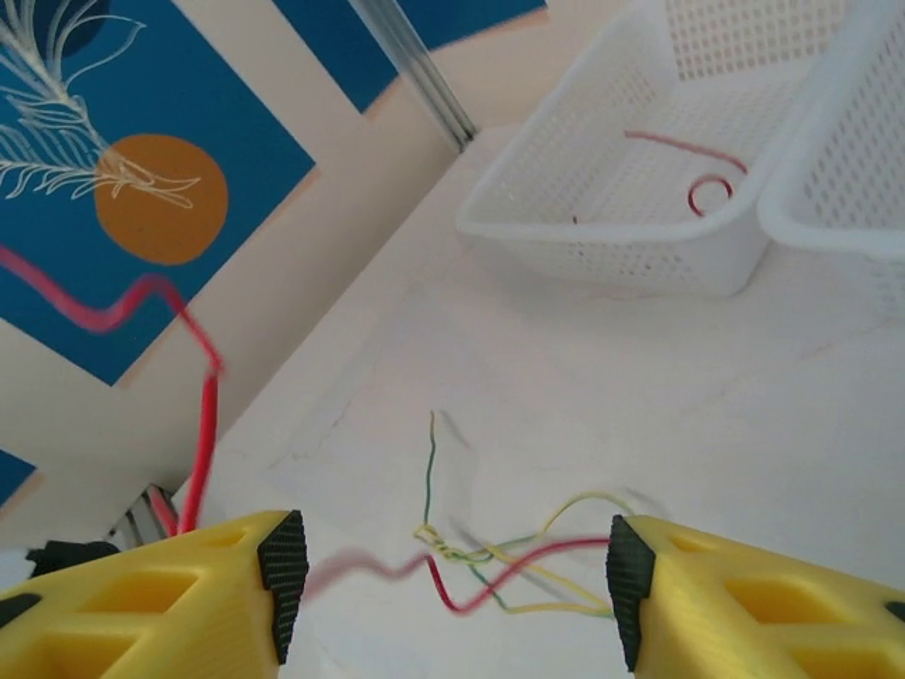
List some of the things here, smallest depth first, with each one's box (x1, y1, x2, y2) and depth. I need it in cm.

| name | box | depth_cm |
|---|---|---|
| white plastic basket | [758, 0, 905, 317] | 32.0 |
| white plastic basket | [458, 0, 854, 296] | 55.1 |
| blue wall picture | [0, 0, 314, 383] | 66.8 |

